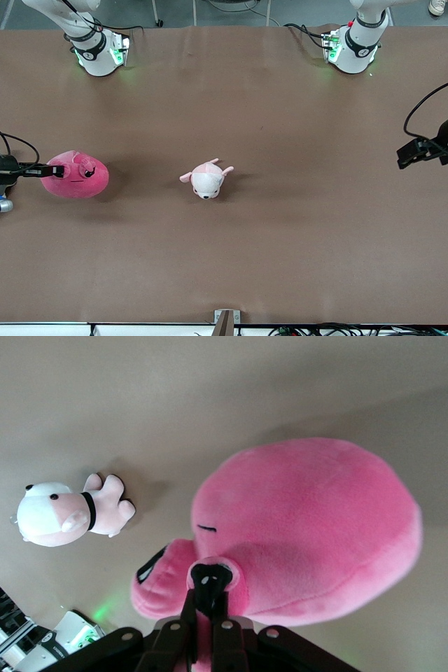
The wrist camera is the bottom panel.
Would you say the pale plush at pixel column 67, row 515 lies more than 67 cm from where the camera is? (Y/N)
N.

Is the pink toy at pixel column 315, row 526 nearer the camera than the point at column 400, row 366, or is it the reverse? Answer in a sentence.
In the depth comparison of the pink toy at pixel column 315, row 526 and the point at column 400, row 366, the closer one is the pink toy at pixel column 315, row 526.

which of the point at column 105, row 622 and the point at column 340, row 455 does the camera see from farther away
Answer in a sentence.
As for the point at column 105, row 622 and the point at column 340, row 455, the farther away is the point at column 105, row 622.

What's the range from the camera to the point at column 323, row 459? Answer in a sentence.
Along the camera's viewing axis, the point at column 323, row 459 is 25.1 cm out.

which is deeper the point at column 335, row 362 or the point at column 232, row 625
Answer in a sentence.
Of the point at column 335, row 362 and the point at column 232, row 625, the camera is farther from the point at column 335, row 362.

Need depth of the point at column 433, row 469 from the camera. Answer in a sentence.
The image puts the point at column 433, row 469 at a depth of 29.6 cm.

